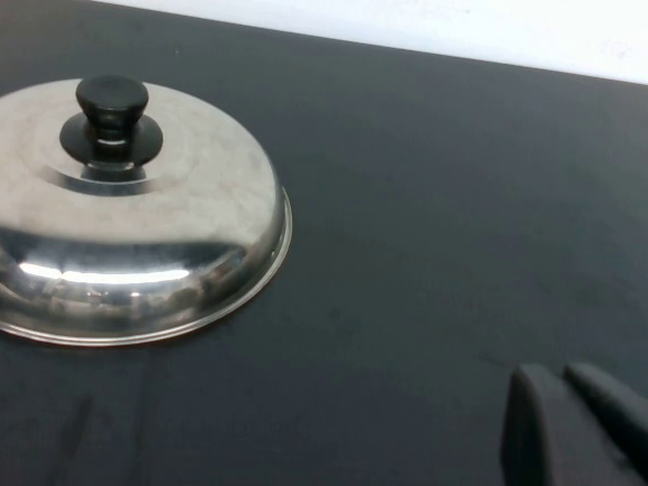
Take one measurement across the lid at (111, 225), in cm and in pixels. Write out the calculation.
Actual span ≈ 14.9 cm
Edges: (111, 76), (111, 345)
Apparent span = 345 − 76 = 269 px
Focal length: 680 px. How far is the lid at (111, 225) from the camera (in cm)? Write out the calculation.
Depth = focal length × actual span ÷ apparent span = 680 × 14.9 ÷ 269 = 37.7 cm
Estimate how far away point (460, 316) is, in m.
0.40
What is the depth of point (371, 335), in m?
0.37
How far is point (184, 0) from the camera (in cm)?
63.0
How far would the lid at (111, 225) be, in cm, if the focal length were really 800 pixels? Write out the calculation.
Depth = focal length × actual span ÷ apparent span = 800 × 14.9 ÷ 269 = 44.3 cm
